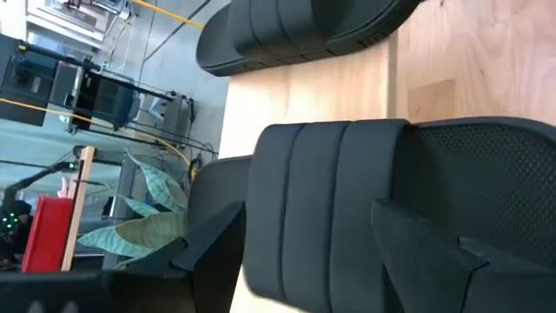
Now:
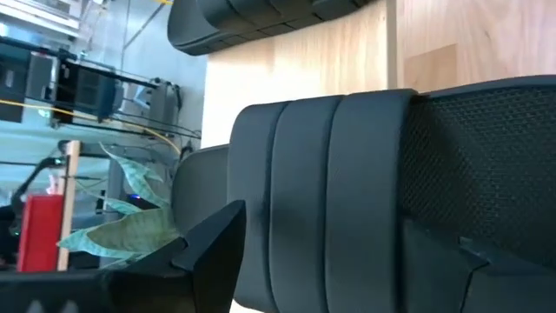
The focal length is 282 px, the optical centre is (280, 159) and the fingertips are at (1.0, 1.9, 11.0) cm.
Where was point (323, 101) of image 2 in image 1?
[334, 125]
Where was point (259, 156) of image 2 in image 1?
[278, 168]
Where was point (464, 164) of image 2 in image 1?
[449, 182]
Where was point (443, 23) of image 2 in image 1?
[444, 60]
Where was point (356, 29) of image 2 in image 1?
[363, 65]
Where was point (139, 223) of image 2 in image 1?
[157, 224]
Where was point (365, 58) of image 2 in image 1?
[369, 91]
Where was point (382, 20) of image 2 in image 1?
[385, 59]
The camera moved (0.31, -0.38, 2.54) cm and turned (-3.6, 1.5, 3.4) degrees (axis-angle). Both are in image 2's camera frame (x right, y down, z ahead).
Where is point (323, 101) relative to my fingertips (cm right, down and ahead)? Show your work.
Match in image 1: (334, 125)
Lens distortion: small
With the camera's turn undone = (334, 125) rotated by (3.6, -1.5, -3.4) degrees = (324, 104)
Parallax in y = 104 - 101 = 3 px, too small to triangulate
Estimated depth ≈ 10.6 cm
Right of the camera = (x - centre x) * depth / focal length = (323 - 280) * 10.6 / 282 = 1.6 cm
Down from the camera = (y - centre y) * depth / focal length = (101 - 159) * 10.6 / 282 = -2.2 cm
Offset = (right, down, depth) - fingertips = (1.6, -2.2, 10.6) - (1.0, 1.9, 11.0) = (0.6, -4.1, -0.4) cm
Is that point where the fingertips would close? no
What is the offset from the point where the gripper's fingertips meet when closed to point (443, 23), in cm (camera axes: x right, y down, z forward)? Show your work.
Match in image 1: (444, 60)
Lens distortion: small
With the camera's turn undone = (444, 60) rotated by (3.6, -1.5, -3.4) degrees = (432, 32)
Parallax in x = 432 - 443 = -11 px
Pixels from centre = 432 - 280 = 152 px
Depth = (focal length * move right - pixels from centre * move ahead) / parallax = (282 * 0.31 - 152 * 2.54) / (-11) = (87.42 - 386.08) / (-11) = -298.66 / (-11) = 27.2 cm
Right of the camera ≈ 15.9 cm
Down from the camera ≈ -13.3 cm
Offset = (right, down, depth) - fingertips = (15.9, -13.3, 27.2) - (1.0, 1.9, 11.0) = (14.9, -15.2, 16.2) cm
Is that point where the fingertips would close? no
